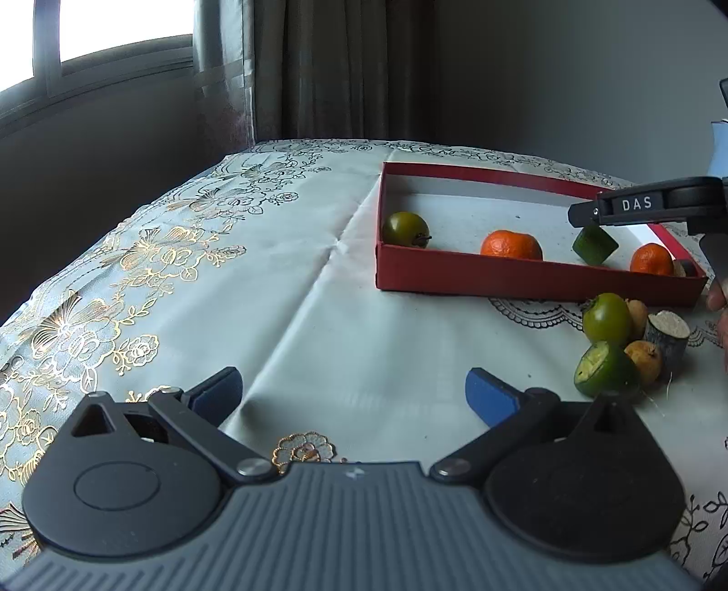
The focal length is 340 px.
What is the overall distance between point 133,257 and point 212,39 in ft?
1.98

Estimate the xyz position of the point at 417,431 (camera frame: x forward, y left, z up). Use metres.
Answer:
(0.137, -0.028, -0.063)

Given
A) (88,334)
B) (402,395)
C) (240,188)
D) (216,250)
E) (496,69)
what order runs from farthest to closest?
(496,69) > (240,188) > (216,250) > (88,334) > (402,395)

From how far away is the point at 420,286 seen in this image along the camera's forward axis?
215 millimetres

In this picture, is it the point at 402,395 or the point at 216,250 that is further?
the point at 216,250

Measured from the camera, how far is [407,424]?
0.14 meters

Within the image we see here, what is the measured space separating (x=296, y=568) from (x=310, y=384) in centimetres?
12.6

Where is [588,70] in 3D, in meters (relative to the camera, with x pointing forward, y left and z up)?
(0.747, -0.783, 0.724)

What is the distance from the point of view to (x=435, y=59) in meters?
1.07

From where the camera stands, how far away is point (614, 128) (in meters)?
0.79

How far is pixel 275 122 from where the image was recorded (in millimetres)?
669

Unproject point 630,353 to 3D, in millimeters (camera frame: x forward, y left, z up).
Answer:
(142, -156, -37)

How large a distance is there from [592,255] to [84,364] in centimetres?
37.8

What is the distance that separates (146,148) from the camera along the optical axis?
621 mm

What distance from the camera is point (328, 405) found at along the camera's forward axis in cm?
15.0

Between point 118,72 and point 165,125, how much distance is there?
0.19 m

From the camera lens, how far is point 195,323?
19.7 cm

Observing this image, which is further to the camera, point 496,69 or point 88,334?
point 496,69

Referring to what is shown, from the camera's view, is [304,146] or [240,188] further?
[304,146]

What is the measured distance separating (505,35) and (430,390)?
1.29 meters

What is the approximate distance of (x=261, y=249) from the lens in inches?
10.59

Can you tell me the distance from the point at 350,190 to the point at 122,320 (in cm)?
27.5

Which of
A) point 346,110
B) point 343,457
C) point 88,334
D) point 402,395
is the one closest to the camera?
point 343,457
